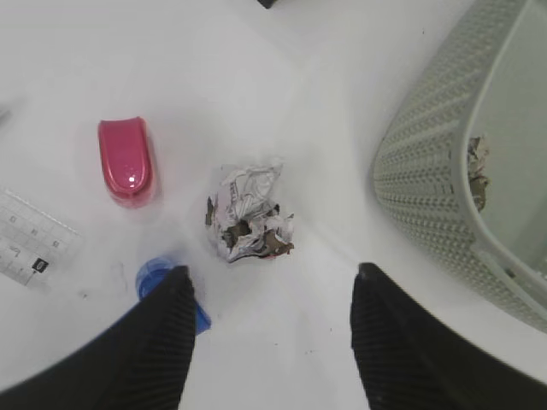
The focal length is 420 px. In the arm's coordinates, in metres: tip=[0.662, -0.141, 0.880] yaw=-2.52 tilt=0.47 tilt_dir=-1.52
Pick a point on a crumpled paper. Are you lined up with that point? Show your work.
Crumpled paper: pixel (249, 213)
Where the gripper would land: (226, 239)
Offset right in the image ≈ 0.010 m
Offset up in the image ≈ 0.012 m
Image right, in the arm's axes = (cos(yaw), sin(yaw)) = (cos(-2.52), sin(-2.52)) = (-0.813, -0.582)
Image up, in the arm's axes = (-sin(yaw), cos(yaw)) = (0.582, -0.813)
Move = offset right × image right + offset up × image up = 0.010 × (-0.813, -0.582) + 0.012 × (0.582, -0.813) = (-0.001, -0.016) m
New position = tip + move = (0.662, -0.141) + (-0.001, -0.016) = (0.661, -0.157) m
Length of the move = √((-0.001)² + (-0.016)²) = 0.016 m
Lined up (within 0.02 m)? 0.016 < 0.02, so yes
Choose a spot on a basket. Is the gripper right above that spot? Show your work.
Basket: pixel (426, 155)
Where the gripper would land: (226, 239)
Offset right in the image ≈ 0.070 m
Offset up in the image ≈ 0.037 m
Image right, in the arm's axes = (cos(yaw), sin(yaw)) = (cos(-2.52), sin(-2.52)) = (-0.813, -0.582)
Image up, in the arm's axes = (-sin(yaw), cos(yaw)) = (0.582, -0.813)
Move = offset right × image right + offset up × image up = 0.070 × (-0.813, -0.582) + 0.037 × (0.582, -0.813) = (-0.035, -0.071) m
New position = tip + move = (0.662, -0.141) + (-0.035, -0.071) = (0.627, -0.212) m
Length of the move = √((-0.035)² + (-0.071)²) = 0.079 m
Lined up (within 0.02 m)? 0.079 ≥ 0.02, so no
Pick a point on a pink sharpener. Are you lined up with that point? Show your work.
Pink sharpener: pixel (126, 160)
Where the gripper would land: (226, 239)
Offset right in the image ≈ -0.042 m
Offset up in the image ≈ 0.035 m
Image right, in the arm's axes = (cos(yaw), sin(yaw)) = (cos(-2.52), sin(-2.52)) = (-0.813, -0.582)
Image up, in the arm's axes = (-sin(yaw), cos(yaw)) = (0.582, -0.813)
Move = offset right × image right + offset up × image up = -0.042 × (-0.813, -0.582) + 0.035 × (0.582, -0.813) = (0.055, -0.004) m
New position = tip + move = (0.662, -0.141) + (0.055, -0.004) = (0.717, -0.145) m
Length of the move = √(0.055² + (-0.004)²) = 0.055 m
Lined up (within 0.02 m)? 0.055 ≥ 0.02, so no
